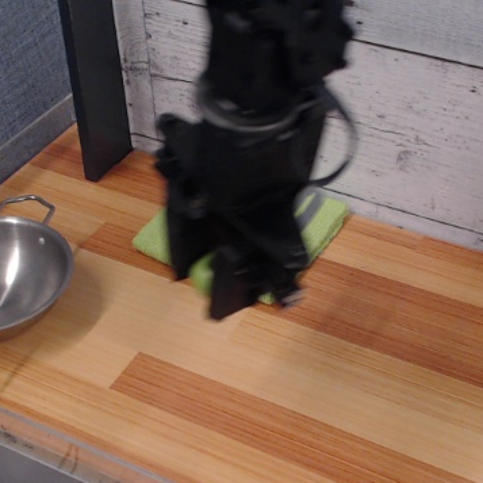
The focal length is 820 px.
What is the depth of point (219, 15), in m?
0.29
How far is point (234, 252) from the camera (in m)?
0.34
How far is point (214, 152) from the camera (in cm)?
32.9
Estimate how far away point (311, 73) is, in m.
0.30
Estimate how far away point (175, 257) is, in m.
0.39
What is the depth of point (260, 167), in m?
0.33
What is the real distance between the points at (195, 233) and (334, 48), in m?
0.12
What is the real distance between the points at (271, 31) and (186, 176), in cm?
10.0
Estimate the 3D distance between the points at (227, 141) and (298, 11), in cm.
6.5
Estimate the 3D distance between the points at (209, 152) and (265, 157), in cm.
2.4
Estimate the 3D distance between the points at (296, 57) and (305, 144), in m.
0.06
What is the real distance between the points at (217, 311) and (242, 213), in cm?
5.8
